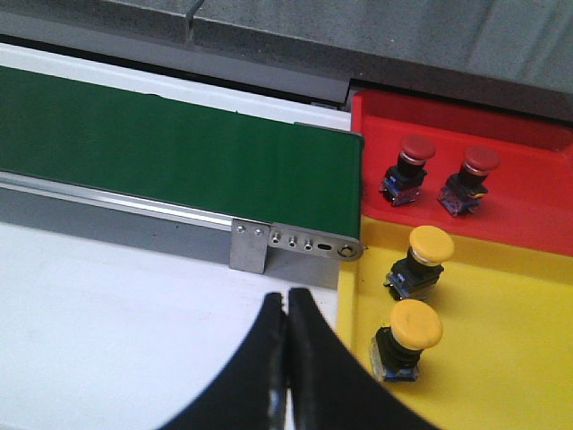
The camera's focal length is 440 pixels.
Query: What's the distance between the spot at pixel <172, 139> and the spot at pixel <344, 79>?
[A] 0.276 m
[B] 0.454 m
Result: [A]
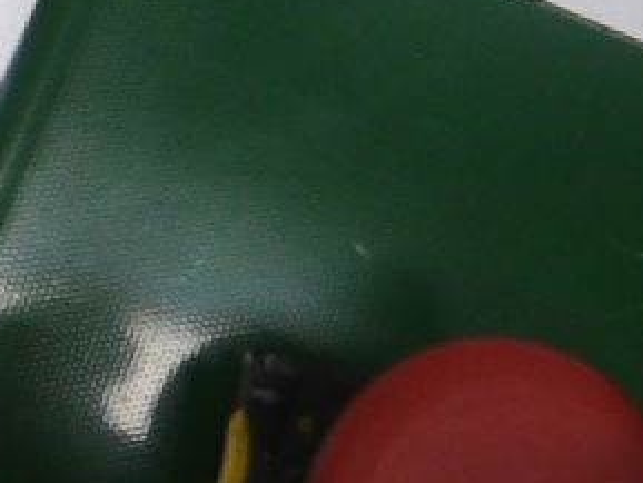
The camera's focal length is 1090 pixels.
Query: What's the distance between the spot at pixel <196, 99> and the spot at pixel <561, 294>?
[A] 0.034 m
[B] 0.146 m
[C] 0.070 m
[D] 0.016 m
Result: [C]
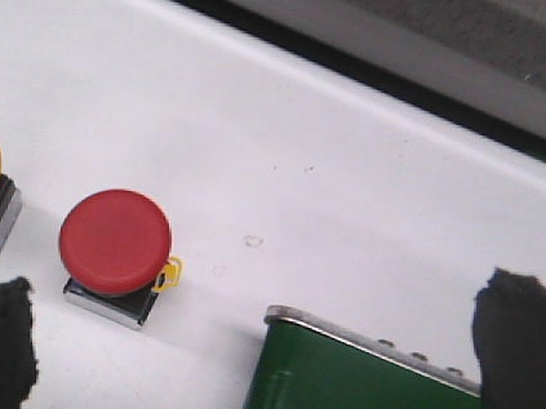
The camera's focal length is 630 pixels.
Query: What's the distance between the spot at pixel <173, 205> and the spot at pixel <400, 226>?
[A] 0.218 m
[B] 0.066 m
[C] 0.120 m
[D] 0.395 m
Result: [C]
